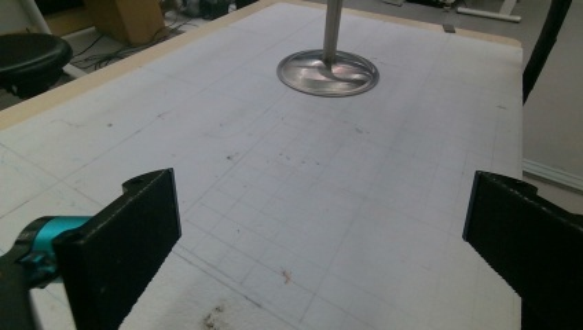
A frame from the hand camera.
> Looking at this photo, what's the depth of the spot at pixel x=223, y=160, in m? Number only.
0.301
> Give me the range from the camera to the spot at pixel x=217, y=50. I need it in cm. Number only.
50.2
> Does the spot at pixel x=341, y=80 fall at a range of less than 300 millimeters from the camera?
No.
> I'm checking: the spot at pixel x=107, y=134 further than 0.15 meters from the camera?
Yes.
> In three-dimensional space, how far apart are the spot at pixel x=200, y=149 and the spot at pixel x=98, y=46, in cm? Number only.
229.9
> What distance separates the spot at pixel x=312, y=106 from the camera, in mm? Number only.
375
